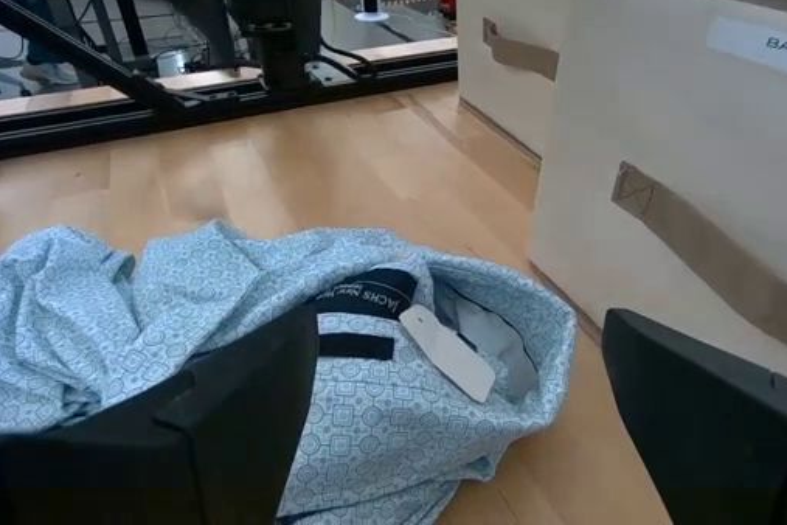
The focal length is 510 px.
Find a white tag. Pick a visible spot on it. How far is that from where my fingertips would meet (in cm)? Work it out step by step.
Where the fingertips would meet: at (472, 333), depth ≈ 10.9 cm
White tag: at (454, 356), depth ≈ 21.6 cm
Ahead = object depth − fingertip depth = 21.6 − 10.9 = 10.7 cm
Right of the fingertips ≈ 0.3 cm
Down from the fingertips ≈ 2.8 cm
Straight-line distance = √(ahead² + right² + down²) = √(10.7² + 0.3² + 2.8²) = 11.1 cm
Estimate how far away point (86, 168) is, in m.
0.501
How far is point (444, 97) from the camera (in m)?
0.642
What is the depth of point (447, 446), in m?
0.200
